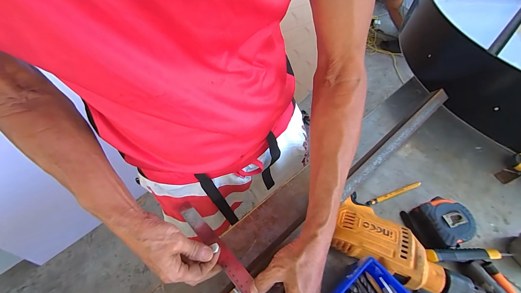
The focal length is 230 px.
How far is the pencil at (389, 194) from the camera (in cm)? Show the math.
Edges: (365, 205), (421, 183)
Physical span across the view ≈ 12.3 cm
Span in the image = √((421 - 365)² + (205 - 183)²) = 60 px
Distance = focal length × physical span / span in the image = 230 × 12.3 / 60 = 47.1 cm
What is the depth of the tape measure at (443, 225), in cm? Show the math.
Edges: (403, 221), (475, 221)
Physical span across the view ≈ 13.1 cm
Span in the image = 475 - 403 = 72 px
Distance = focal length × physical span / span in the image = 230 × 13.1 / 72 = 41.8 cm
